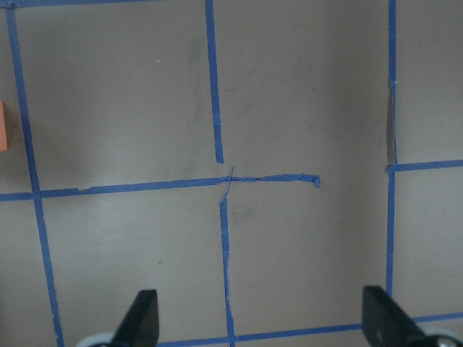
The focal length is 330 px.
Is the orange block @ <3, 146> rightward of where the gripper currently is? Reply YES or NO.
NO.
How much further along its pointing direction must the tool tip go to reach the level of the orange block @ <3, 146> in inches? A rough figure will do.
11 inches.
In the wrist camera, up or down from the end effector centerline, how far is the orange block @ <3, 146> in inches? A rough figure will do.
Up 3 inches.
